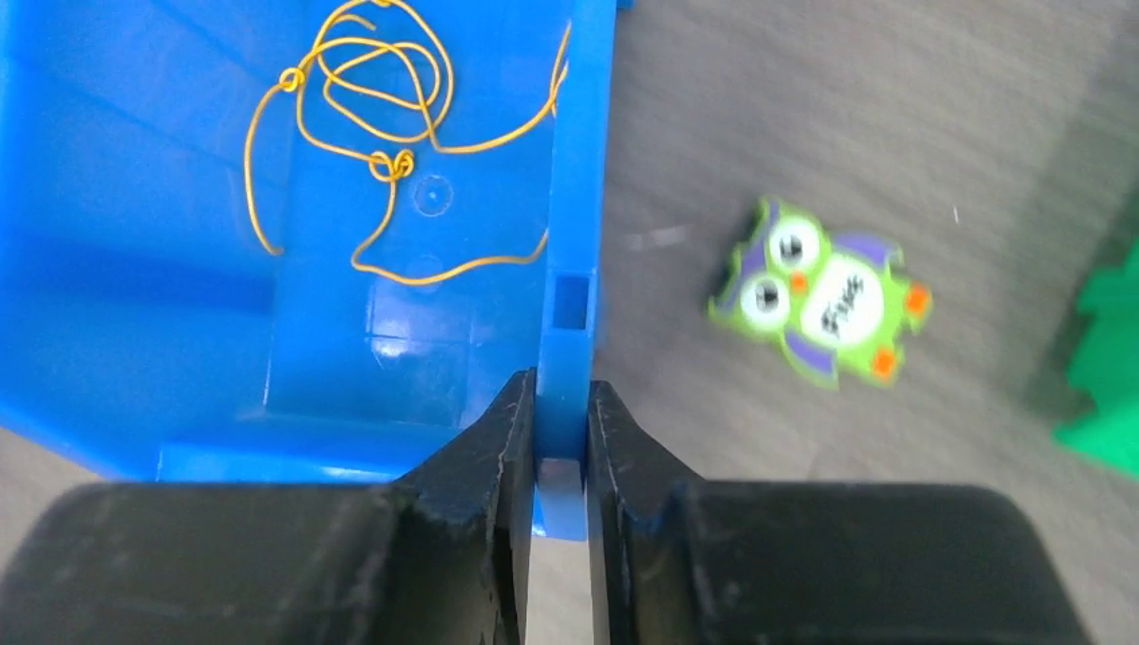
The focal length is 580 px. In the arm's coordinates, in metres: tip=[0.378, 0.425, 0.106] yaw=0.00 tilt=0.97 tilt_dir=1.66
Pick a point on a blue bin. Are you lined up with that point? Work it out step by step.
Blue bin: at (215, 362)
Where the gripper would land if it went straight down: (560, 390)
Gap right in the picture ~ -0.134 m
Gap up in the picture ~ 0.008 m
Picture right, in the arm's axes = (cos(yaw), sin(yaw)) = (cos(0.00), sin(0.00)) = (1.000, 0.000)
Picture up, in the arm's axes = (-sin(yaw), cos(yaw)) = (0.000, 1.000)
Move = gap right * picture right + gap up * picture up = -0.134 * (1.000, 0.000) + 0.008 * (0.000, 1.000) = (-0.134, 0.008) m
Target = tip + move = (0.378, 0.425) + (-0.134, 0.008) = (0.244, 0.433) m
Distance to move = sqrt((-0.134)**2 + 0.008**2) = 0.134 m
Lined up (within 0.02 m)? 0.134 >= 0.02, so no
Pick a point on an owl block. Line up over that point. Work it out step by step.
Owl block: at (817, 298)
Where the gripper would land if it went straight down: (560, 390)
Gap right in the picture ~ 0.082 m
Gap up in the picture ~ 0.031 m
Picture right, in the arm's axes = (cos(yaw), sin(yaw)) = (cos(0.00), sin(0.00)) = (1.000, 0.000)
Picture up, in the arm's axes = (-sin(yaw), cos(yaw)) = (0.000, 1.000)
Move = gap right * picture right + gap up * picture up = 0.082 * (1.000, 0.000) + 0.031 * (0.000, 1.000) = (0.082, 0.031) m
Target = tip + move = (0.378, 0.425) + (0.082, 0.031) = (0.460, 0.456) m
Distance to move = sqrt(0.082**2 + 0.031**2) = 0.088 m
Lined up before the move (within 0.02 m)? 0.088 >= 0.02, so no
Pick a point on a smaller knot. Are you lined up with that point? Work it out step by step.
Smaller knot: at (290, 81)
Where the gripper would land if it went straight down: (560, 390)
Gap right in the picture ~ -0.122 m
Gap up in the picture ~ 0.122 m
Picture right, in the arm's axes = (cos(yaw), sin(yaw)) = (cos(0.00), sin(0.00)) = (1.000, 0.000)
Picture up, in the arm's axes = (-sin(yaw), cos(yaw)) = (0.000, 1.000)
Move = gap right * picture right + gap up * picture up = -0.122 * (1.000, 0.000) + 0.122 * (0.000, 1.000) = (-0.122, 0.122) m
Target = tip + move = (0.378, 0.425) + (-0.122, 0.122) = (0.256, 0.547) m
Distance to move = sqrt((-0.122)**2 + 0.122**2) = 0.173 m
Lined up (within 0.02 m)? 0.173 >= 0.02, so no
